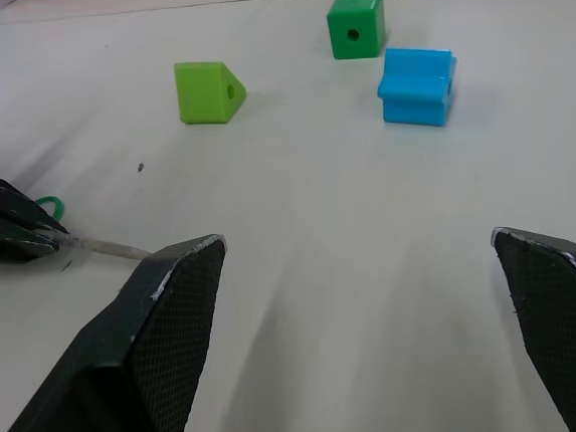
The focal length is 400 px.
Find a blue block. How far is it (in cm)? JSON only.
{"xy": [416, 85], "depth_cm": 17.3}
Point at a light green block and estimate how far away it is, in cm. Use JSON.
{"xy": [206, 91], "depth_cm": 21.7}
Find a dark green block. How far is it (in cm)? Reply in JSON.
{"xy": [357, 24], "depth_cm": 22.8}
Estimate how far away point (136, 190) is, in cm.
19.5
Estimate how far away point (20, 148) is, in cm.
25.3
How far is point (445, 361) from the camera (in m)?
0.107
